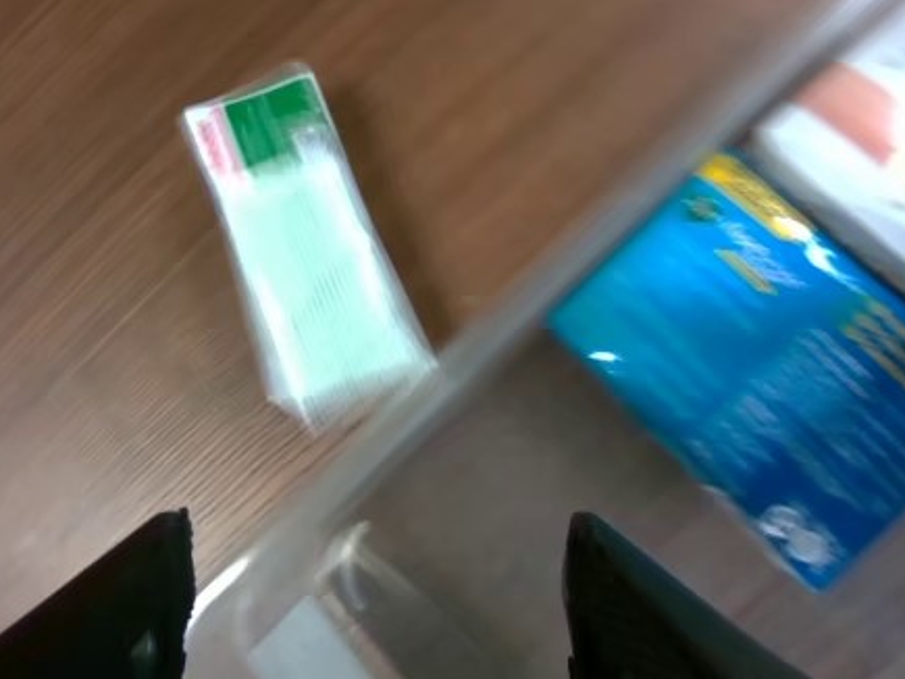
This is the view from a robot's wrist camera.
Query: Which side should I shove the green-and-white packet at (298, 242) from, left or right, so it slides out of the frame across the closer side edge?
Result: right
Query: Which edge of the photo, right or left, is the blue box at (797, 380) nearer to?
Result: right
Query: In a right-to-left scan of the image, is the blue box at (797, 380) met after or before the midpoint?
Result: before
